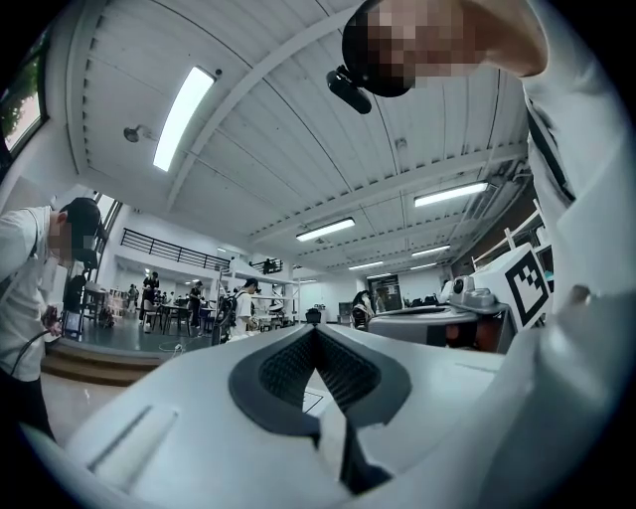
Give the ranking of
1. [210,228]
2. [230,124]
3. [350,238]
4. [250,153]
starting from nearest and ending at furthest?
[230,124] → [250,153] → [210,228] → [350,238]

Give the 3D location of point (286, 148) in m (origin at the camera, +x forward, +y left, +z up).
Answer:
(1.542, 0.327, 1.206)

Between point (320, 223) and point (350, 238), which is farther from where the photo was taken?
point (350, 238)

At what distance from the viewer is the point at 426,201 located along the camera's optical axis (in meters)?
1.916

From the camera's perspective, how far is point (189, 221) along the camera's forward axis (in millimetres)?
2410

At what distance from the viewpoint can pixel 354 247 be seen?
13.790ft

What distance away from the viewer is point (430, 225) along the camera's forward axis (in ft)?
10.594

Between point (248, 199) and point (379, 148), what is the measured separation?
2083 mm

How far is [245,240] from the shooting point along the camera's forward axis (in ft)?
11.469

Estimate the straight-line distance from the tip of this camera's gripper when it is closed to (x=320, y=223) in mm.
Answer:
3177

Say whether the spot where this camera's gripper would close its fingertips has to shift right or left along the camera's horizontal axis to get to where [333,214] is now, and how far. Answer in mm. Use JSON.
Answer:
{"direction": "right", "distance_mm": 362}

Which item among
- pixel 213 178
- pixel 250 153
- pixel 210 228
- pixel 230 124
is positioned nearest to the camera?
pixel 230 124

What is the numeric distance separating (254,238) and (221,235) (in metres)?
0.769

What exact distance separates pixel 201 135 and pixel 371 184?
227.0cm

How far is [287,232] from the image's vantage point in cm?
351.3

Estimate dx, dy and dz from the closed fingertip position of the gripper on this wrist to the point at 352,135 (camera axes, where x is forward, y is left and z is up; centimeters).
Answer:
(129.7, -41.1, 134.8)

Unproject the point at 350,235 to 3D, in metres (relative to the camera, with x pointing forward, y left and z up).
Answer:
(3.811, -0.920, 0.427)

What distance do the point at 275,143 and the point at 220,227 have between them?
7.715 feet

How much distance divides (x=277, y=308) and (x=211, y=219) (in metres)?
2.427

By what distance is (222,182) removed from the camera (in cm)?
190.2

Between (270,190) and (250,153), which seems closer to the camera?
(250,153)

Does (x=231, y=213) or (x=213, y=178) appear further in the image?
(x=231, y=213)

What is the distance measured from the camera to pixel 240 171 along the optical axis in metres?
1.779

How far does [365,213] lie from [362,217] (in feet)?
0.435

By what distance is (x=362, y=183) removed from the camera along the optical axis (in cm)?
212.6

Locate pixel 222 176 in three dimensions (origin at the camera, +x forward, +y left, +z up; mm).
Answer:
(1803, 1310, 1066)
